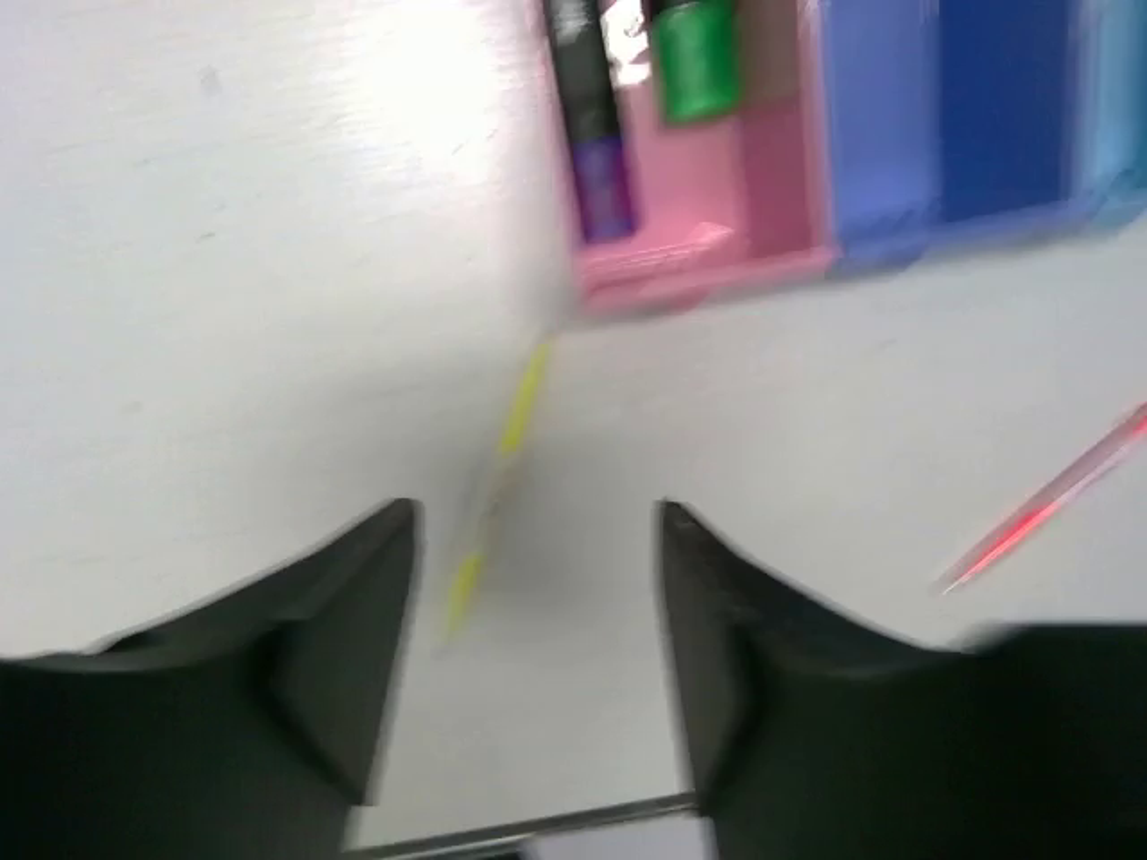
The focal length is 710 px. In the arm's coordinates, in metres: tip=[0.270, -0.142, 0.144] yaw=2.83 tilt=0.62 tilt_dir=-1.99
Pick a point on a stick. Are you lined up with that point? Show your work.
Stick: pixel (499, 484)
Where the gripper would land if lowered vertically: (521, 388)
Gap right in the picture ~ -0.010 m
Gap up in the picture ~ -0.041 m
Picture right, in the arm's axes = (cos(yaw), sin(yaw)) = (cos(2.83), sin(2.83)) = (-0.952, 0.307)
Picture up, in the arm's axes = (-sin(yaw), cos(yaw)) = (-0.307, -0.952)
Move = gap right * picture right + gap up * picture up = -0.010 * (-0.952, 0.307) + (-0.041) * (-0.307, -0.952) = (0.022, 0.036) m
Target = tip + move = (0.270, -0.142) + (0.022, 0.036) = (0.292, -0.106) m
Distance to move = sqrt(0.022**2 + 0.036**2) = 0.042 m
Lined up (within 0.02 m)? 0.042 >= 0.02, so no
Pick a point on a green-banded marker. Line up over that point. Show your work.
Green-banded marker: pixel (696, 63)
Where the gripper would land if lowered vertically: (521, 388)
Gap right in the picture ~ 0.060 m
Gap up in the picture ~ 0.115 m
Picture right, in the arm's axes = (cos(yaw), sin(yaw)) = (cos(2.83), sin(2.83)) = (-0.952, 0.307)
Picture up, in the arm's axes = (-sin(yaw), cos(yaw)) = (-0.307, -0.952)
Move = gap right * picture right + gap up * picture up = 0.060 * (-0.952, 0.307) + 0.115 * (-0.307, -0.952) = (-0.092, -0.091) m
Target = tip + move = (0.270, -0.142) + (-0.092, -0.091) = (0.178, -0.233) m
Distance to move = sqrt((-0.092)**2 + (-0.091)**2) = 0.129 m
Lined up to begin with (within 0.02 m)? 0.129 >= 0.02, so no
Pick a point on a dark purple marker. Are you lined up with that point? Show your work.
Dark purple marker: pixel (601, 171)
Where the gripper would land if lowered vertically: (521, 388)
Gap right in the picture ~ 0.029 m
Gap up in the picture ~ 0.081 m
Picture right, in the arm's axes = (cos(yaw), sin(yaw)) = (cos(2.83), sin(2.83)) = (-0.952, 0.307)
Picture up, in the arm's axes = (-sin(yaw), cos(yaw)) = (-0.307, -0.952)
Move = gap right * picture right + gap up * picture up = 0.029 * (-0.952, 0.307) + 0.081 * (-0.307, -0.952) = (-0.052, -0.068) m
Target = tip + move = (0.270, -0.142) + (-0.052, -0.068) = (0.218, -0.210) m
Distance to move = sqrt((-0.052)**2 + (-0.068)**2) = 0.086 m
Lined up (within 0.02 m)? 0.086 >= 0.02, so no
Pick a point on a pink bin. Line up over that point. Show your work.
Pink bin: pixel (771, 180)
Where the gripper would land if lowered vertically: (521, 388)
Gap right in the picture ~ 0.083 m
Gap up in the picture ~ 0.077 m
Picture right, in the arm's axes = (cos(yaw), sin(yaw)) = (cos(2.83), sin(2.83)) = (-0.952, 0.307)
Picture up, in the arm's axes = (-sin(yaw), cos(yaw)) = (-0.307, -0.952)
Move = gap right * picture right + gap up * picture up = 0.083 * (-0.952, 0.307) + 0.077 * (-0.307, -0.952) = (-0.103, -0.048) m
Target = tip + move = (0.270, -0.142) + (-0.103, -0.048) = (0.167, -0.190) m
Distance to move = sqrt((-0.103)**2 + (-0.048)**2) = 0.114 m
Lined up to begin with (within 0.02 m)? 0.114 >= 0.02, so no
